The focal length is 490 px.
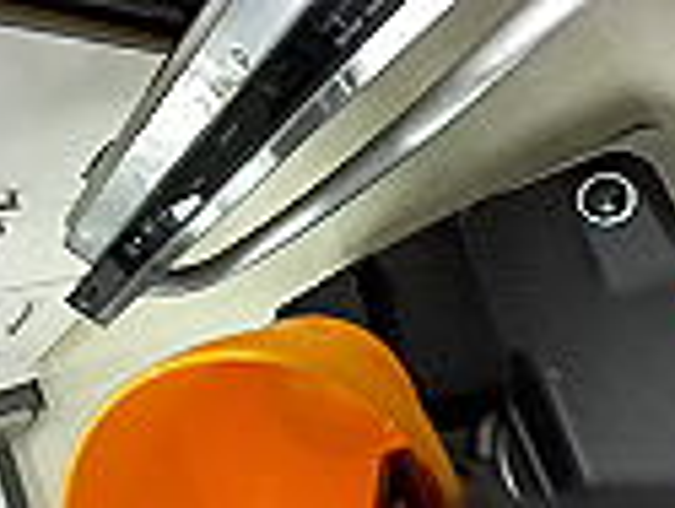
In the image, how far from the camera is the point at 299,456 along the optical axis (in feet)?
0.543

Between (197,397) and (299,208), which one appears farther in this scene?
(299,208)

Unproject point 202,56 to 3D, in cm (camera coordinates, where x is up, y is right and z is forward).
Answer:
(12.0, -8.2, 29.7)

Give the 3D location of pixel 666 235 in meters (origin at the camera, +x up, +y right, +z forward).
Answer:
(0.019, 0.333, 0.488)

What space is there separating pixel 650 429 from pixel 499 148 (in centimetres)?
52.2

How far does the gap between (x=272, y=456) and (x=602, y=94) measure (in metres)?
0.798

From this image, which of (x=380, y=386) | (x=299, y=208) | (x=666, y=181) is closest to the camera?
(x=380, y=386)

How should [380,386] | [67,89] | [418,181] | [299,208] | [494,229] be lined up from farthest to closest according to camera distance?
1. [418,181]
2. [67,89]
3. [494,229]
4. [299,208]
5. [380,386]

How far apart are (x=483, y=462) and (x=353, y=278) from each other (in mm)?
338

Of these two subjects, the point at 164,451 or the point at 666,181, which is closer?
the point at 164,451

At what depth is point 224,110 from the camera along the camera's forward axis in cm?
30.9

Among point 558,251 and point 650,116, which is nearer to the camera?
point 558,251

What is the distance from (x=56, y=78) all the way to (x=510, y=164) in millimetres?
743

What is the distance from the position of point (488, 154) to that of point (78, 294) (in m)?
0.699

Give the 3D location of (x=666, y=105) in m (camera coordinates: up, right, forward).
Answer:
(0.218, 0.482, 0.705)

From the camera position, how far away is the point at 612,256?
52.0 centimetres

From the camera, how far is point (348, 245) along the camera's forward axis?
112.6cm

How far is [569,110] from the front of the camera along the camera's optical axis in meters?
0.784

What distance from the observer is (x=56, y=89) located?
754mm

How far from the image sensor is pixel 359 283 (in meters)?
0.772

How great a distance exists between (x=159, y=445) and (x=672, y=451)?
1.765ft

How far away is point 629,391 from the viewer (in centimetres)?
51.1

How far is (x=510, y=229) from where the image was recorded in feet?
1.933
